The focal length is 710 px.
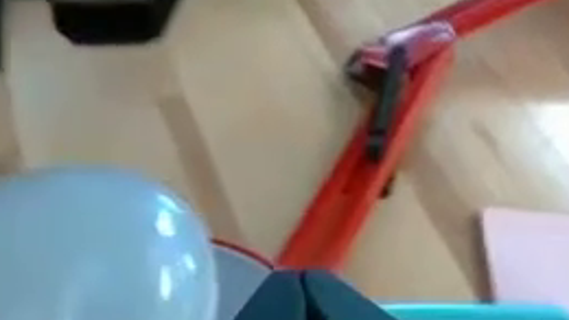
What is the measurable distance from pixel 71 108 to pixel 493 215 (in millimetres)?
229

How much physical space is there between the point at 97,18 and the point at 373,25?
0.250 metres

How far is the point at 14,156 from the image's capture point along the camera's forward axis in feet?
1.182

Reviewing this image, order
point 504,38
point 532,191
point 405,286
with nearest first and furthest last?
point 405,286
point 532,191
point 504,38

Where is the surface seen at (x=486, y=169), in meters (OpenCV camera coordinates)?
(0.108, 0.006, 0.388)

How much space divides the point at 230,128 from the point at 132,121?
0.053 metres

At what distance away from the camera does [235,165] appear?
1.221 feet

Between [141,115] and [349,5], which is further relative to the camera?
[349,5]

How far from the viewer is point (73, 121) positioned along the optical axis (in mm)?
380

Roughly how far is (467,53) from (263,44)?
0.128 m

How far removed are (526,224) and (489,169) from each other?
0.040 m

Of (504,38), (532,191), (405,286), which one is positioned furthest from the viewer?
(504,38)

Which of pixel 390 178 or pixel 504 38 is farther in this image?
pixel 504 38

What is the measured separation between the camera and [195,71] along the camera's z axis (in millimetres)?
417

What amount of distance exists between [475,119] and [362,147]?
0.078 meters

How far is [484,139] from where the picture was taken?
0.403 m

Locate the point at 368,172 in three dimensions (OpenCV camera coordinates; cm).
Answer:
(4.2, 0.6, 36.7)

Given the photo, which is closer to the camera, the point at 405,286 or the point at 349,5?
the point at 405,286

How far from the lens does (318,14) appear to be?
0.465 m

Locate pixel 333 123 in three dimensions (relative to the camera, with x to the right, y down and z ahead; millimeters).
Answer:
(27, -20, 399)

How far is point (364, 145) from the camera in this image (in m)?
0.377

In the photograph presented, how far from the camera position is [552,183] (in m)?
0.387

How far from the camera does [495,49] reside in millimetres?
460
